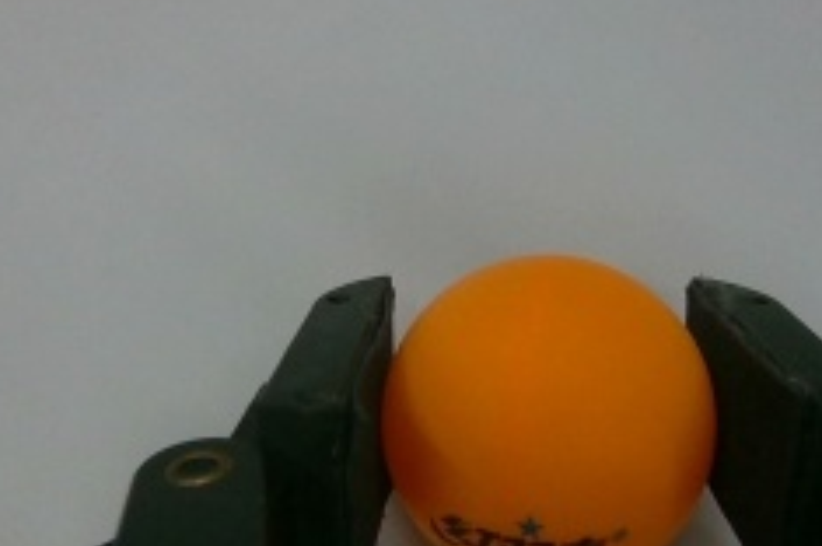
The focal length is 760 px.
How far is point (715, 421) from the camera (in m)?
0.081
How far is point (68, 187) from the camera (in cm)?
13.4
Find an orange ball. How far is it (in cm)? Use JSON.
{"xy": [547, 411], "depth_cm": 6.8}
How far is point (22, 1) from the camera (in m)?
0.157
